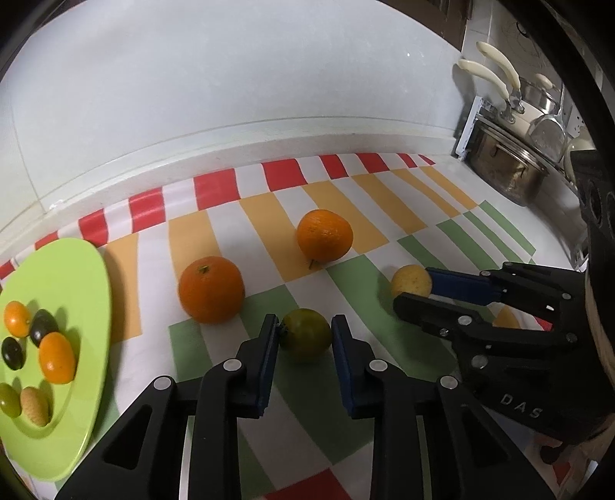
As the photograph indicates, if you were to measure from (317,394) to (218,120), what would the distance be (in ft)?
0.81

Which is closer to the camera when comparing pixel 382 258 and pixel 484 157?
pixel 382 258

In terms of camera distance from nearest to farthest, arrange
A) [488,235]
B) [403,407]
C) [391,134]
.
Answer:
1. [403,407]
2. [488,235]
3. [391,134]

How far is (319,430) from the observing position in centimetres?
10.0

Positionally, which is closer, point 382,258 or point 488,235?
point 382,258

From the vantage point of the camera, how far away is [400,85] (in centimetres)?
26.0

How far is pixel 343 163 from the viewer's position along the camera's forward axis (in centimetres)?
27.6

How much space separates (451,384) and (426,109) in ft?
1.43

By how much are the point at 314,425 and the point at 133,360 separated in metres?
0.11

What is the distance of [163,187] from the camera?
0.637 feet

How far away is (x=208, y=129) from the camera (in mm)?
197

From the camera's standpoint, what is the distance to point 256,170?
9.21 inches

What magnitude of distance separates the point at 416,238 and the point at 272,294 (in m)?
0.15

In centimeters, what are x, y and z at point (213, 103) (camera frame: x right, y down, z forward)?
(-8.8, -15.3, 18.0)

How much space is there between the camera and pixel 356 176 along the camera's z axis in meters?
0.27

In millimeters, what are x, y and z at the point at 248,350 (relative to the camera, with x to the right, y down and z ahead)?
(-23, 37, 91)

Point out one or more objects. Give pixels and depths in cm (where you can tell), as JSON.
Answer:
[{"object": "pots", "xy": [511, 169]}, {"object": "greenish fruit", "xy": [306, 334], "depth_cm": 11.0}, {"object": "green plate", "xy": [73, 269]}]

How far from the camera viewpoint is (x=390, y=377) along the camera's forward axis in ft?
0.23
